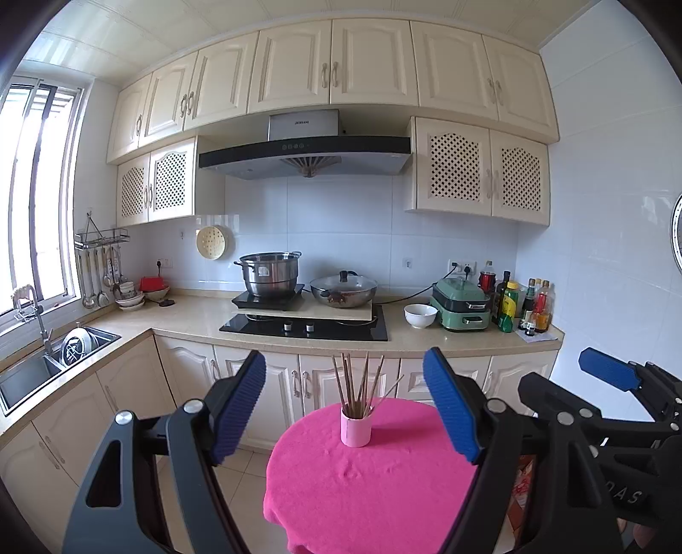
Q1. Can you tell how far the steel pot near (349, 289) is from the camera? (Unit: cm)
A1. Around 117.5 centimetres.

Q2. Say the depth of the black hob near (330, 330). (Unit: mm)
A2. Around 1147 millimetres.

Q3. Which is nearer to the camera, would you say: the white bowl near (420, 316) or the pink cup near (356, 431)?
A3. The pink cup.

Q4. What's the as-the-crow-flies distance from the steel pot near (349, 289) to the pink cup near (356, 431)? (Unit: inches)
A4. Around 27.0 inches.

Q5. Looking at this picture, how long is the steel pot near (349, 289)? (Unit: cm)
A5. Around 29.7 centimetres.

